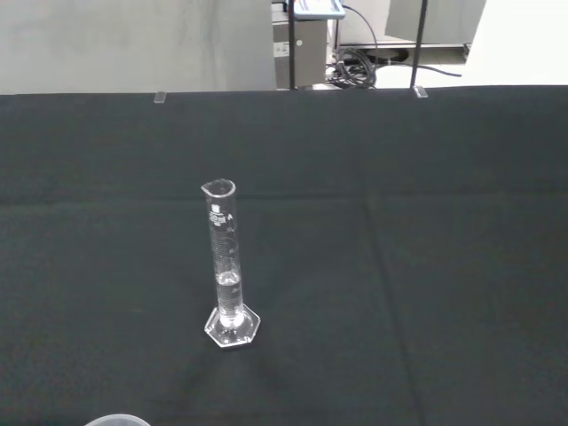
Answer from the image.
Question: What is the direct line distance between the tube at (228,287) and point (152,363)?
a: 0.060 m
b: 0.015 m
c: 0.117 m
d: 0.030 m
Answer: c

Question: Let me know the depth of the tube at (228,287).
a: 1.162 m
b: 0.557 m
Answer: b

Question: How distant is point (82,262) from point (263,226)?
a: 0.153 m
b: 0.235 m
Answer: b

Question: Looking at this photo, would you say point (263,226) is nearer to the camera than point (209,130)?
a: Yes
b: No
Answer: a

